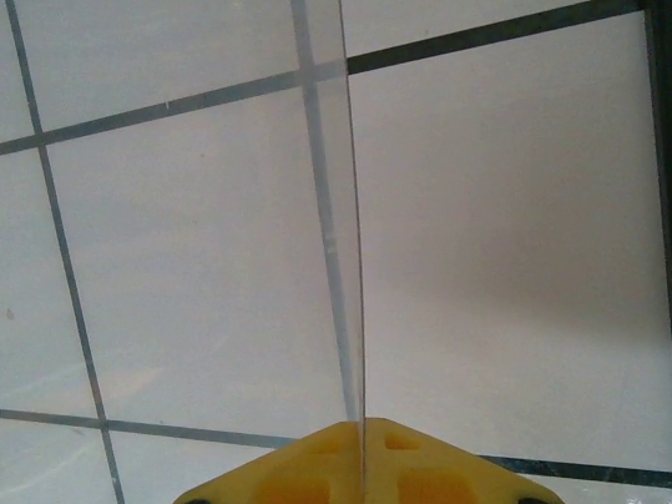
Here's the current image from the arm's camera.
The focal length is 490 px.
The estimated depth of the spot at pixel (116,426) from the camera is 17.4 centimetres.
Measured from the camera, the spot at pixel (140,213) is 15.2 centimetres away.
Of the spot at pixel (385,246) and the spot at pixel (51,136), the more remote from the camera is the spot at pixel (51,136).
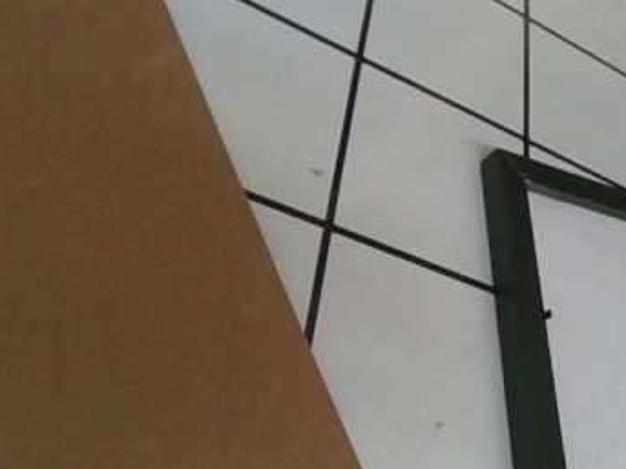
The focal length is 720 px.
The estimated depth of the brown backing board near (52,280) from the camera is 23.8 centimetres.
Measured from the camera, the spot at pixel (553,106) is 39.7 centimetres away.
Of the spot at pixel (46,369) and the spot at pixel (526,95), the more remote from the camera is the spot at pixel (526,95).
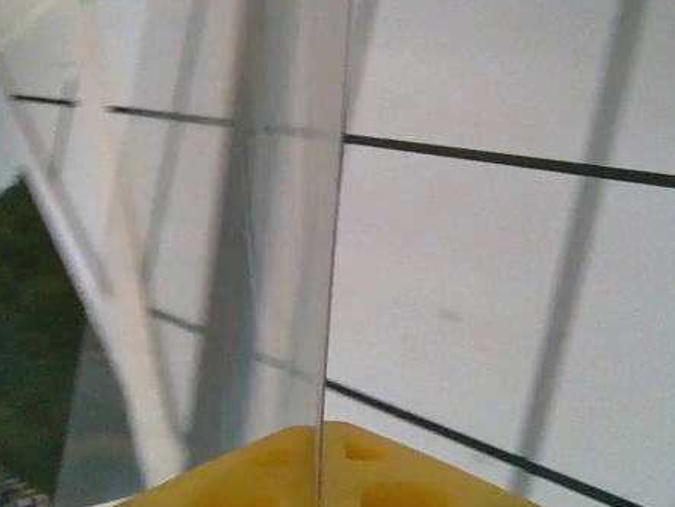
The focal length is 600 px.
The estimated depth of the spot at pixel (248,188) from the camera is 27.3 centimetres.
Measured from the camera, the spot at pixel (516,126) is 21.2 centimetres away.
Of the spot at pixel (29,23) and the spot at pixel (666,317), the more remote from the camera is the spot at pixel (29,23).
